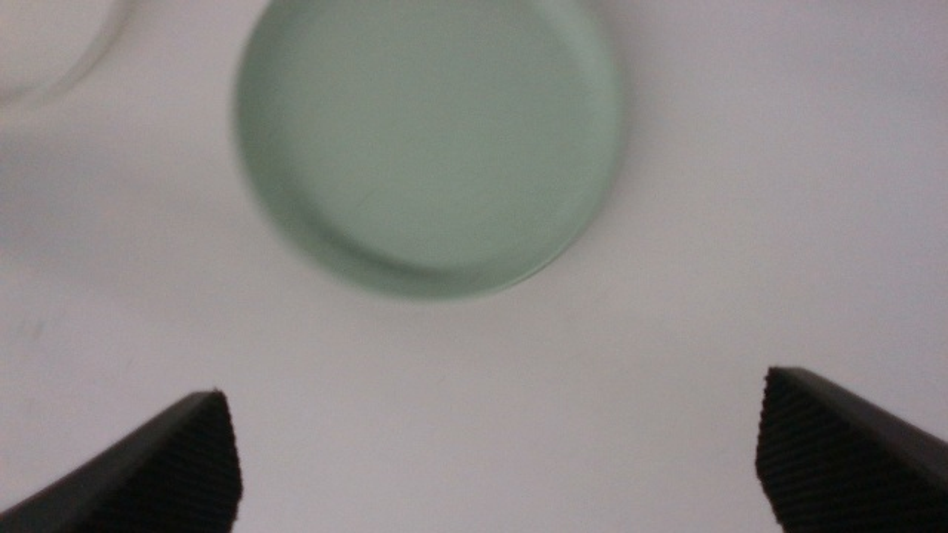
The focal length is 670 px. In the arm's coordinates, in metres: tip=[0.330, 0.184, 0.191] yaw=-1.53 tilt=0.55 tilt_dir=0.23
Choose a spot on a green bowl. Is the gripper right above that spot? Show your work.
Green bowl: at (427, 141)
Going straight down, the gripper lands at: (534, 417)
Offset right in the image: about -0.050 m
Offset up in the image: about 0.131 m
Image right, in the arm's axes = (cos(yaw), sin(yaw)) = (cos(-1.53), sin(-1.53)) = (0.041, -0.999)
Image up, in the arm's axes = (-sin(yaw), cos(yaw)) = (0.999, 0.041)
Move = offset right * image right + offset up * image up = -0.050 * (0.041, -0.999) + 0.131 * (0.999, 0.041) = (0.129, 0.055) m
Goal = tip + move = (0.330, 0.184) + (0.129, 0.055) = (0.459, 0.239) m
Distance to move = sqrt(0.129^2 + 0.055^2) = 0.140 m
Lined up (within 0.02 m)? 0.140 >= 0.02, so no
